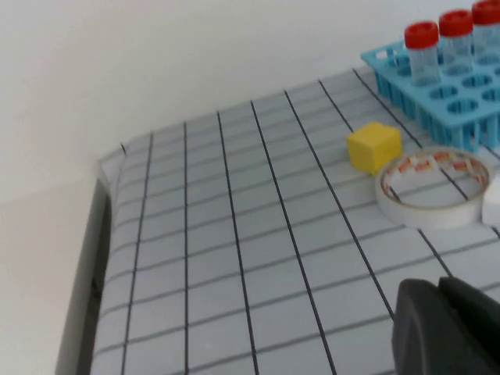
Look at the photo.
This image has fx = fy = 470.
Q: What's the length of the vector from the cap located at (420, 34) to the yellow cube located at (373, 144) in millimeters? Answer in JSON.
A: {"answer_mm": 111}
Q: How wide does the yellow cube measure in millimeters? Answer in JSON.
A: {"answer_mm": 55}
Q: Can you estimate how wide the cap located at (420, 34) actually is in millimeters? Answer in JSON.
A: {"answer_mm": 30}
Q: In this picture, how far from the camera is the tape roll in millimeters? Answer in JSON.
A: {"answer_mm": 450}
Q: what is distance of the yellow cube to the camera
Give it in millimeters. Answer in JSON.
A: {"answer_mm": 443}
